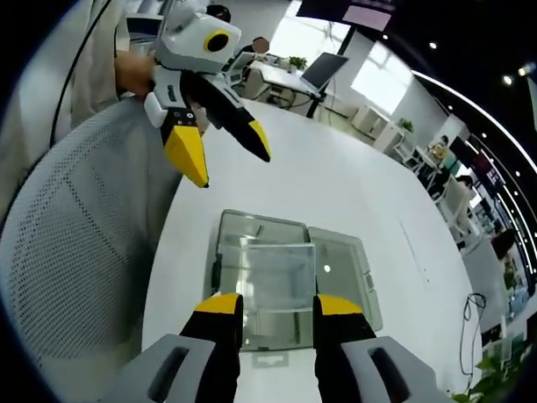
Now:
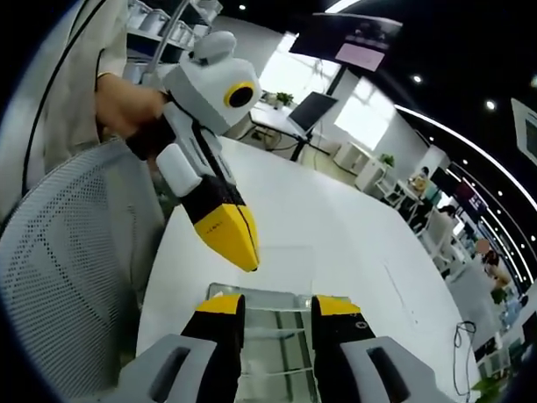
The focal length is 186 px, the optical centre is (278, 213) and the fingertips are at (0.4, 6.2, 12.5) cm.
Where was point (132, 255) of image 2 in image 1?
[151, 197]
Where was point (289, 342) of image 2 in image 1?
[298, 276]
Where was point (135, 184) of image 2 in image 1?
[151, 136]
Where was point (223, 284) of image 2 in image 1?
[235, 212]
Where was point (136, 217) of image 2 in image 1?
[153, 164]
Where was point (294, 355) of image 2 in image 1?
[303, 290]
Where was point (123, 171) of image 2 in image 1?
[140, 125]
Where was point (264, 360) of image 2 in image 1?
[273, 293]
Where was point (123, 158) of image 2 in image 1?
[138, 113]
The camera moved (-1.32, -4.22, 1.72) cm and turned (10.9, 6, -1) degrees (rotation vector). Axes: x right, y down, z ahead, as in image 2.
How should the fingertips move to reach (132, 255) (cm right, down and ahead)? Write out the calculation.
Match in image 1: (151, 197)
Lens distortion: too large to triangulate
Depth ~ 19.6 cm
Right of the camera ~ -20.3 cm
Down from the camera ~ 6.0 cm
Offset = (right, down, depth) - fingertips = (-20.3, 6.0, 19.6) - (0.4, 6.2, 12.5) = (-20.7, -0.2, 7.1) cm
Between the fingers? no
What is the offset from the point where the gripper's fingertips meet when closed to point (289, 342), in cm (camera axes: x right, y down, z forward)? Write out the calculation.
Match in image 1: (298, 276)
Lens distortion: too large to triangulate
Depth ~ 20.2 cm
Right of the camera ~ 1.4 cm
Down from the camera ~ 17.1 cm
Offset = (right, down, depth) - fingertips = (1.4, 17.1, 20.2) - (0.4, 6.2, 12.5) = (1.0, 10.9, 7.7) cm
Between the fingers? no
